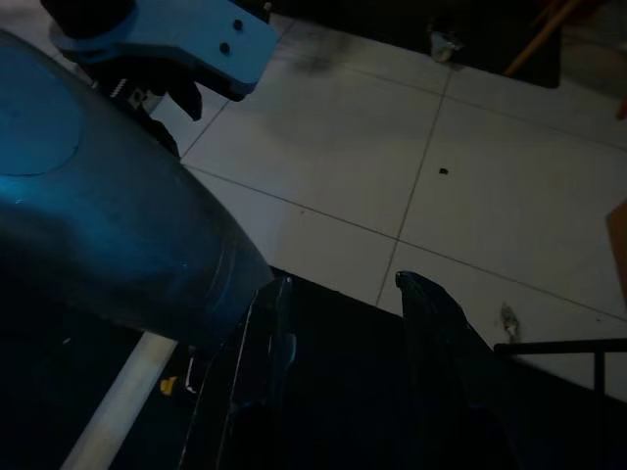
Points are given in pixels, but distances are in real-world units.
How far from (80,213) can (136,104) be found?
0.391 feet

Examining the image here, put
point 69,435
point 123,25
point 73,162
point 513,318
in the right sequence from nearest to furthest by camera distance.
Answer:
1. point 73,162
2. point 123,25
3. point 69,435
4. point 513,318

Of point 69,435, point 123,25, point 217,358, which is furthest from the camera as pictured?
point 69,435

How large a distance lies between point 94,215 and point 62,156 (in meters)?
0.02

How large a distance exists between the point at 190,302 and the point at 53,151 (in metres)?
0.09

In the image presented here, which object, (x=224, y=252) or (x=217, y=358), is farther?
(x=224, y=252)

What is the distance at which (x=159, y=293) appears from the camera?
18.4 centimetres

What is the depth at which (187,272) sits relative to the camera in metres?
0.19

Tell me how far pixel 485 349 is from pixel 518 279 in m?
0.94

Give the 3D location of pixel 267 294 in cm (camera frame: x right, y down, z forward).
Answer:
(-1.0, 1.6, 9.8)

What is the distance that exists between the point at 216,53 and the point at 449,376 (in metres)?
0.20

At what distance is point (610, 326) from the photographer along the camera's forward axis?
0.85m

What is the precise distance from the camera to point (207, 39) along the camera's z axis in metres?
0.21

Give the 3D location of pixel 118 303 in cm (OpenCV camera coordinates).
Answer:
(-8.7, 3.4, 17.7)

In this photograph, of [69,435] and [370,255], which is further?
[370,255]

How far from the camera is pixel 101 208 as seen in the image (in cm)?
15.3

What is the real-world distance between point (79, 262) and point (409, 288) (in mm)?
129

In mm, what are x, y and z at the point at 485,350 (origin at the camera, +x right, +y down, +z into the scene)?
(35, 24, 77)

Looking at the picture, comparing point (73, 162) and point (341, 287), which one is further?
point (341, 287)

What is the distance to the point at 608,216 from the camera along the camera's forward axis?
46.4 centimetres

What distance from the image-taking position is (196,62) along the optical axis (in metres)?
0.21

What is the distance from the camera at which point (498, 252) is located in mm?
933

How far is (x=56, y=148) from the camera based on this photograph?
0.463 ft
